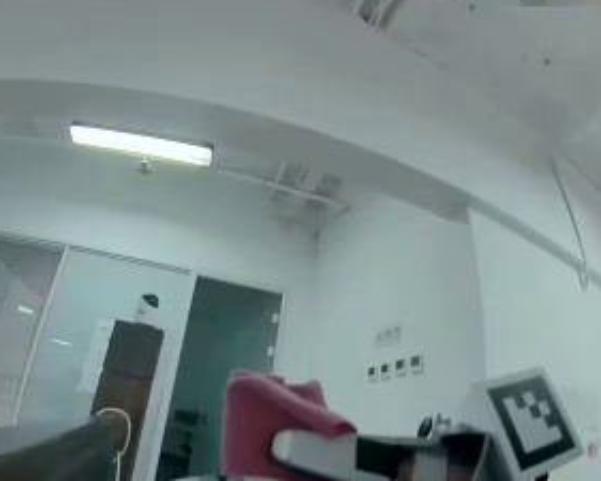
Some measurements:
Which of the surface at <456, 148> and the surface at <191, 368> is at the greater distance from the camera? the surface at <191, 368>
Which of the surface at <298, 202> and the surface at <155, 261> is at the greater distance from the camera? the surface at <298, 202>
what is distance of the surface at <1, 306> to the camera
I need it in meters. It's about 2.02 m away.
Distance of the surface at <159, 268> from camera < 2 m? Nope.
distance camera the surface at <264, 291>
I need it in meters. Its depth is about 2.98 m.
